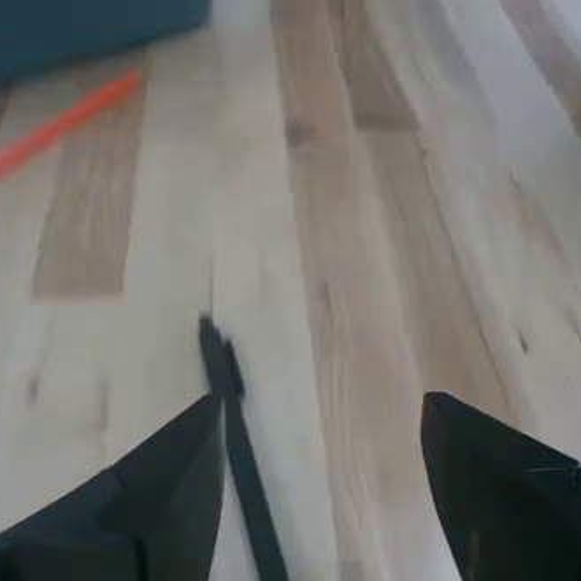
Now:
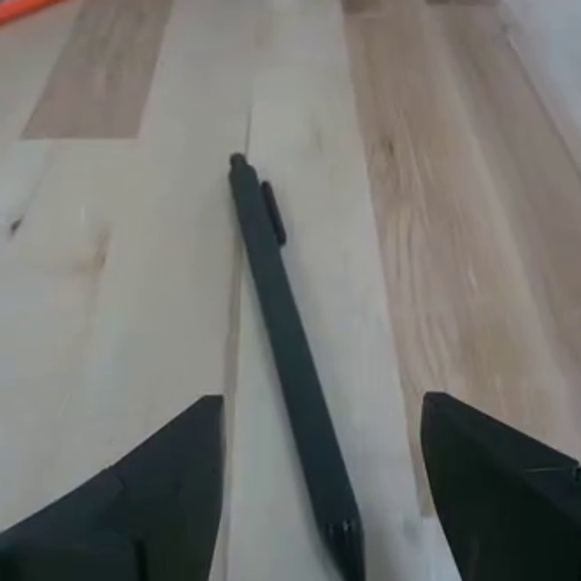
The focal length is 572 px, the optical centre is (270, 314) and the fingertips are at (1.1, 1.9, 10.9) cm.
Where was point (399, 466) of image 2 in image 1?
[330, 577]
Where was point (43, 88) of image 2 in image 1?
[39, 244]
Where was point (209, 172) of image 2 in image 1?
[183, 329]
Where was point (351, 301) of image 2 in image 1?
[295, 442]
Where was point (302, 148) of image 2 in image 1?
[256, 297]
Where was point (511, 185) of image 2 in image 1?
[419, 322]
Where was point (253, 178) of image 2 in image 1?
[218, 338]
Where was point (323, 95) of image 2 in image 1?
[272, 241]
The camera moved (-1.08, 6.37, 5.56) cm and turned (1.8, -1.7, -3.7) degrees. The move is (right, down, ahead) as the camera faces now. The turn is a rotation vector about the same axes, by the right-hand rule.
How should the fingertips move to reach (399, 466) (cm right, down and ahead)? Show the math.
Same point in image 1: (330, 577)
Lens distortion: small
Corrected for the turn = (330, 577) rotated by (-1.8, 1.7, 3.7) degrees = (330, 604)
Shift in y = 604 - 466 = 138 px
Pixels from centre = 604 - 314 = 290 px
Depth = (focal length * move down - pixels from centre * move ahead) / shift = (572 * 6.37 - 290 * 5.56) / 138 = (3643.64 - 1612.4) / 138 = 2031.24 / 138 = 14.7 cm
Right of the camera = (x - centre x) * depth / focal length = (399 - 270) * 14.7 / 572 = 3.3 cm
Down from the camera = (y - centre y) * depth / focal length = (466 - 314) * 14.7 / 572 = 3.9 cm
From the fingertips = (right, down, depth) - fingertips = (3.3, 3.9, 14.7) - (1.1, 1.9, 10.9) = (2.2, 2.0, 3.8) cm
Between the fingers? no
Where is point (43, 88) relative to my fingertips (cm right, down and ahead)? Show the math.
Same point in image 1: (39, 244)
Lens distortion: small
Corrected for the turn = (39, 244) rotated by (-1.8, 1.7, 3.7) degrees = (64, 249)
Shift in y = 249 - 88 = 161 px
Pixels from centre = 249 - 314 = -65 px
Depth = (focal length * move down - pixels from centre * move ahead) / shift = (572 * 6.37 - (-65) * 5.56) / 161 = (3643.64 - (-361.4)) / 161 = 4005.04 / 161 = 24.9 cm
Right of the camera = (x - centre x) * depth / focal length = (43 - 270) * 24.9 / 572 = -9.9 cm
Down from the camera = (y - centre y) * depth / focal length = (88 - 314) * 24.9 / 572 = -9.8 cm
From the fingertips = (right, down, depth) - fingertips = (-9.9, -9.8, 24.9) - (1.1, 1.9, 10.9) = (-11.0, -11.7, 14.0) cm
Between the fingers? no
